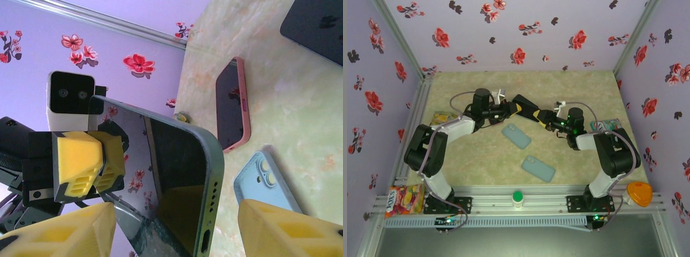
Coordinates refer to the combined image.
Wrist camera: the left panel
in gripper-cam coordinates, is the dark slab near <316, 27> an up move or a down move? up
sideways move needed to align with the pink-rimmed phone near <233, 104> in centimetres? right 9.0 cm
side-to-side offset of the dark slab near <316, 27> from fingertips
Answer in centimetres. right 13.6 cm
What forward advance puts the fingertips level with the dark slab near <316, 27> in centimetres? approximately 15.2 cm
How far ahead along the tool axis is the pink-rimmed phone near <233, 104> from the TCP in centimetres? approximately 23.5 cm
